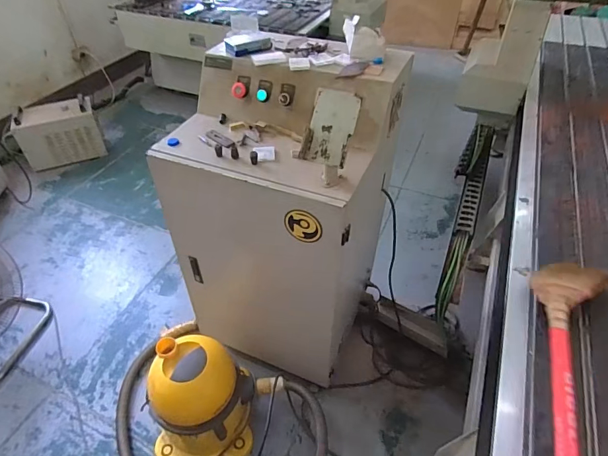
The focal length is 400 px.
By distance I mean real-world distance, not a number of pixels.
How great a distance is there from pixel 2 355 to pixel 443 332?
1.813 m

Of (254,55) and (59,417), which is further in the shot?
(59,417)

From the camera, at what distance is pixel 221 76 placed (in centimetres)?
112.1

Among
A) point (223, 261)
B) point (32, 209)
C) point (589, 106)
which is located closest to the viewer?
point (223, 261)

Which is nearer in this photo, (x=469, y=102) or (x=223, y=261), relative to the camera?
(x=223, y=261)

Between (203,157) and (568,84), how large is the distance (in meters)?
1.634

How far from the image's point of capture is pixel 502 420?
0.735 meters

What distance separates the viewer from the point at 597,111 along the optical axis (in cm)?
155.2

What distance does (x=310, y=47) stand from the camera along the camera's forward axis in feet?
3.725

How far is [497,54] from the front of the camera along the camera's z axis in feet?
5.734

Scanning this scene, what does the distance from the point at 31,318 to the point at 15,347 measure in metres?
0.130

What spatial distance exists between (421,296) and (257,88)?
1343 millimetres

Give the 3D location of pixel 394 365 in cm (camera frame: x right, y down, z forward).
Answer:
(35.1, 54.0, 157.6)

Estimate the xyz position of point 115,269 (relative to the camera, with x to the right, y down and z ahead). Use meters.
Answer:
(-0.946, 0.211, 1.938)

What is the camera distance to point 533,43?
1.669 metres

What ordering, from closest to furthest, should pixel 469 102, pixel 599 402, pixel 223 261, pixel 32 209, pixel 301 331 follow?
1. pixel 599 402
2. pixel 223 261
3. pixel 301 331
4. pixel 469 102
5. pixel 32 209

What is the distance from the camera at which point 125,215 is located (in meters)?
2.228

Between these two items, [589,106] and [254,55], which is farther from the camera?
[589,106]

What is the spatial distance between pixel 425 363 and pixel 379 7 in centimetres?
208.1

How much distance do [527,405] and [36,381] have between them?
1694mm

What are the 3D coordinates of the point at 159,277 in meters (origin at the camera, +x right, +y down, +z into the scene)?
(-0.708, 0.241, 1.896)

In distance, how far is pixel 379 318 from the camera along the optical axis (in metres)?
1.674

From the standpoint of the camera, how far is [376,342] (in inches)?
64.81
